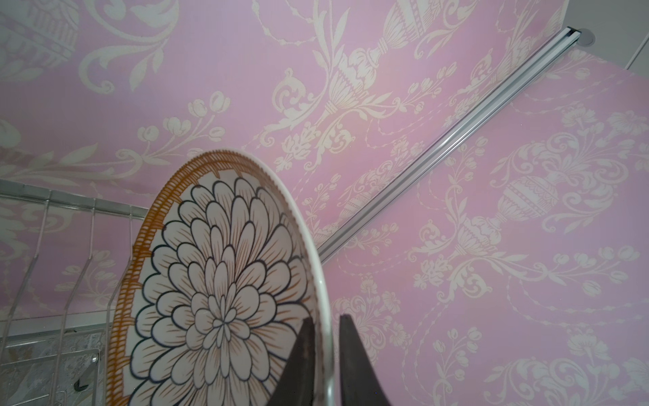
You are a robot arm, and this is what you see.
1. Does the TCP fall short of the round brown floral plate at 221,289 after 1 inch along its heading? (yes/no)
yes
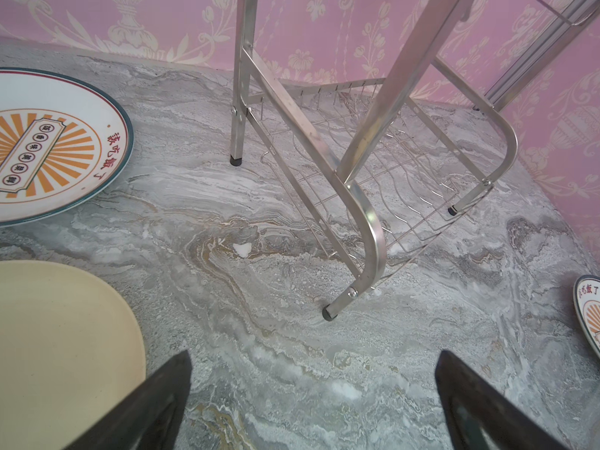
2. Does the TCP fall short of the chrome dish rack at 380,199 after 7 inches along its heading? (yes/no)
yes
